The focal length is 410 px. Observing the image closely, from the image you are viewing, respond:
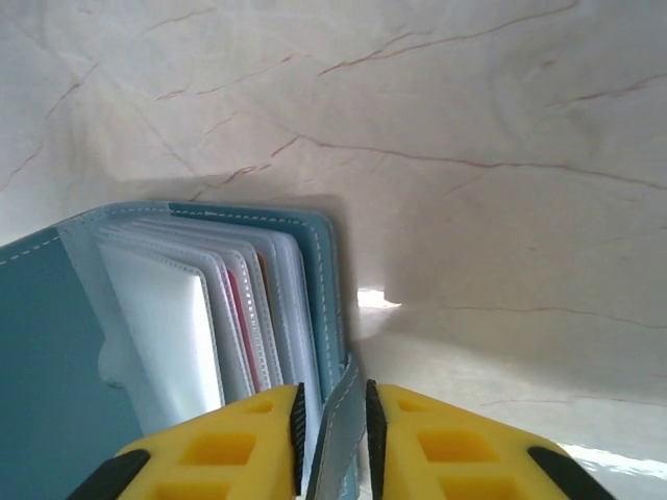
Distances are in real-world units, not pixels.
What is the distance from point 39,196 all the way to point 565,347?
0.630ft

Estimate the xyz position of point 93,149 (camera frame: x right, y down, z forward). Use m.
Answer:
(-0.080, -0.035, 0.138)

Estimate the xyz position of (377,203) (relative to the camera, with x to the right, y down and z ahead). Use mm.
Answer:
(12, -11, 97)

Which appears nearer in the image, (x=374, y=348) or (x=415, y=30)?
(x=415, y=30)

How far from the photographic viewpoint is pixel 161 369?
12.9 centimetres

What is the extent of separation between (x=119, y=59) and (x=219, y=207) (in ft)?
0.168

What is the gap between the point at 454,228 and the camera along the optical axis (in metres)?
0.091

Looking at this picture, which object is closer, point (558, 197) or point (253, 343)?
point (558, 197)

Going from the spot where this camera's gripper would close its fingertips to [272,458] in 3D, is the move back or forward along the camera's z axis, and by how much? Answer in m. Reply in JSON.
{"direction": "back", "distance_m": 0.032}

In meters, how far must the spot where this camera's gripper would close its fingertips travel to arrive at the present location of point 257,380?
0.026

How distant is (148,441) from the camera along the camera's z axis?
6.6 centimetres

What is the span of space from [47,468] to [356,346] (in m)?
0.101

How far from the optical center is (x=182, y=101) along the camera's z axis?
0.368ft

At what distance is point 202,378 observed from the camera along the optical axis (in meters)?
0.110

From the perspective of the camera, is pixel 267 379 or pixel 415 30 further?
pixel 267 379

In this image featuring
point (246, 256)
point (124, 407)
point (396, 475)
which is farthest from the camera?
point (124, 407)

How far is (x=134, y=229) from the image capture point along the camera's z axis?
118 millimetres

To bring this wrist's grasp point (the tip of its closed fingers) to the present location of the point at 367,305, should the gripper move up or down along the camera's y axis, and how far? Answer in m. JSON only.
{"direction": "up", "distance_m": 0.021}

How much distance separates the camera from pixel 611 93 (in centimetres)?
6.9

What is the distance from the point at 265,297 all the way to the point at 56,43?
10.6 cm

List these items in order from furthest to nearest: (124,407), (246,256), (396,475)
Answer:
(124,407) > (246,256) > (396,475)

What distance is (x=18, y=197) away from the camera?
0.174m

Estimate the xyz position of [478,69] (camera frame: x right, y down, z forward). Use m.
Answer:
(0.028, -0.034, 0.076)

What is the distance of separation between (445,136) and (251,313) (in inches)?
2.39

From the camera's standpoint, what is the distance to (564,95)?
72mm

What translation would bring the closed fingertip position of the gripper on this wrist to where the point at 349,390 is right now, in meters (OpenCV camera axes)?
(0.004, 0.002, 0.015)

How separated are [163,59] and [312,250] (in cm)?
6.6
